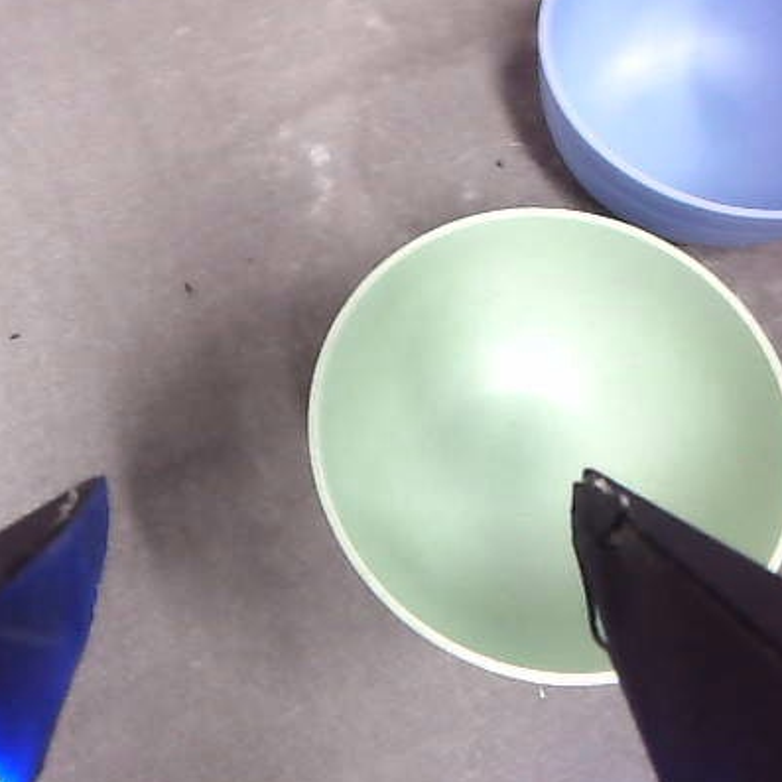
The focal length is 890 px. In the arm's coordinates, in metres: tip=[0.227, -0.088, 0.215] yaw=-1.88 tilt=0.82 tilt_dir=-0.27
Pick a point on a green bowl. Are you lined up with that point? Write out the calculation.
Green bowl: pixel (521, 349)
Going straight down, the gripper lands at: (368, 656)
Gap right in the image ≈ 0.061 m
Gap up in the image ≈ 0.108 m
Image right, in the arm's axes = (cos(yaw), sin(yaw)) = (cos(-1.88), sin(-1.88)) = (-0.304, -0.953)
Image up, in the arm's axes = (-sin(yaw), cos(yaw)) = (0.953, -0.304)
Move = gap right × image right + gap up × image up = 0.061 × (-0.304, -0.953) + 0.108 × (0.953, -0.304) = (0.084, -0.091) m
Goal = tip + move = (0.227, -0.088) + (0.084, -0.091) = (0.311, -0.179) m
Length of the move = √(0.084² + (-0.091)²) = 0.124 m
Lined up (within 0.02 m)? 0.124 ≥ 0.02, so no
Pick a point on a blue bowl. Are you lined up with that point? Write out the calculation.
Blue bowl: pixel (745, 50)
Going straight down, the gripper lands at: (368, 656)
Gap right in the image ≈ 0.169 m
Gap up in the image ≈ 0.244 m
Image right, in the arm's axes = (cos(yaw), sin(yaw)) = (cos(-1.88), sin(-1.88)) = (-0.304, -0.953)
Image up, in the arm's axes = (-sin(yaw), cos(yaw)) = (0.953, -0.304)
Move = gap right × image right + gap up × image up = 0.169 × (-0.304, -0.953) + 0.244 × (0.953, -0.304) = (0.181, -0.235) m
Goal = tip + move = (0.227, -0.088) + (0.181, -0.235) = (0.408, -0.323) m
Length of the move = √(0.181² + (-0.235)²) = 0.297 m
Lined up (within 0.02 m)? 0.297 ≥ 0.02, so no
